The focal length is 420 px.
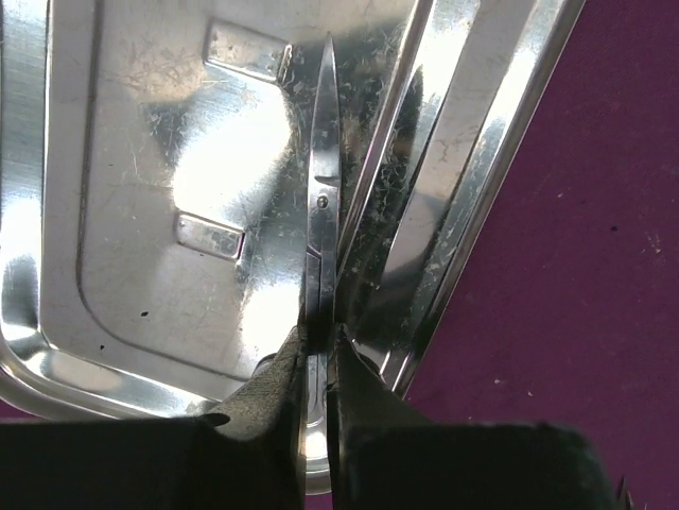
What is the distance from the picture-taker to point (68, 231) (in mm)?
136

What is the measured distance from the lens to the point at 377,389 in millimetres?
86

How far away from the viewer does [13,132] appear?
12.5cm

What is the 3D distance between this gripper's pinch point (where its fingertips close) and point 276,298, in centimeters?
2.1

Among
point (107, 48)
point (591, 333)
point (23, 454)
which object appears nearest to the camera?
point (23, 454)

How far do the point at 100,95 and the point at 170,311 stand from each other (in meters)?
0.072

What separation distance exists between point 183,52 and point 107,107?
0.029 m

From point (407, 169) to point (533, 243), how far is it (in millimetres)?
45

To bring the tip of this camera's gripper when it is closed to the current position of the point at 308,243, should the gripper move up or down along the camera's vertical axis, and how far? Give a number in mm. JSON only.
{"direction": "up", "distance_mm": 29}

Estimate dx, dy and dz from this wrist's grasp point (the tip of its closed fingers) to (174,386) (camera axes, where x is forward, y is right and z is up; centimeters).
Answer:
(0.9, -5.8, -2.5)

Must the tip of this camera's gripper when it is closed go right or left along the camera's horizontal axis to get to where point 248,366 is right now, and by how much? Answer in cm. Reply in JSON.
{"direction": "left", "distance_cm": 2.8}

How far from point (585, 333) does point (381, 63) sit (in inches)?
4.17

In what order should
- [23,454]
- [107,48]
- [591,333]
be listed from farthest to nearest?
[591,333]
[107,48]
[23,454]

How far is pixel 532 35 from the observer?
10.3cm

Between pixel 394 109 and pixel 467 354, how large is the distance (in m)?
0.084

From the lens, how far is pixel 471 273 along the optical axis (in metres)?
0.130

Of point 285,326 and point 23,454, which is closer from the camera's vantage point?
point 23,454

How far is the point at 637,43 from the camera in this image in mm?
103

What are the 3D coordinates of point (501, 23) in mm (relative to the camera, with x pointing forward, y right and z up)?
(103, 39, 59)

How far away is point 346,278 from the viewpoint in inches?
5.28

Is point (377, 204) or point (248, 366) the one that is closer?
point (377, 204)

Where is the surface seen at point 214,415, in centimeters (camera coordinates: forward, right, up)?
(7.0, -2.2, -2.7)

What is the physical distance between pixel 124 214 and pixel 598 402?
174mm

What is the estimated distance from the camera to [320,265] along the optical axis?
0.408 feet

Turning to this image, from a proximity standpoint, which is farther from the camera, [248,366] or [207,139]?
[248,366]

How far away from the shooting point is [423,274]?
0.428 ft

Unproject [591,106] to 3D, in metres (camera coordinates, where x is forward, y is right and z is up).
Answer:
(0.109, 0.065, 0.040)
